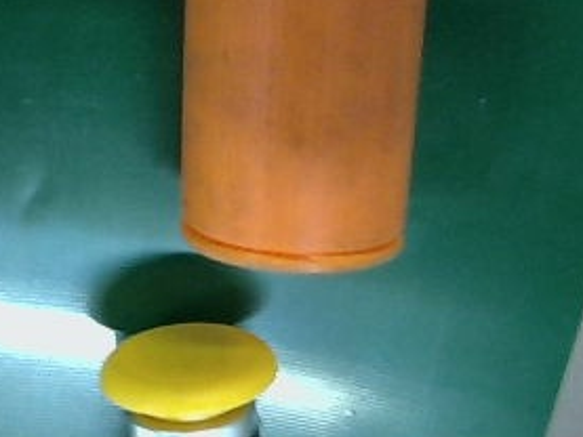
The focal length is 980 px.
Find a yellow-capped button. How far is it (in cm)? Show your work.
Location: (192, 372)
Opposite edges: (102, 372), (274, 372)
Size in the image = 274 − 102 = 172 px
Actual size ≈ 3.8 cm
Distance from the camera = focal length × actual size / size in the image = 980 × 3.8 / 172 = 21.7 cm
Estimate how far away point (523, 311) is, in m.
0.225
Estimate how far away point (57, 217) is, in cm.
21.4
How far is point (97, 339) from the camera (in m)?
0.224
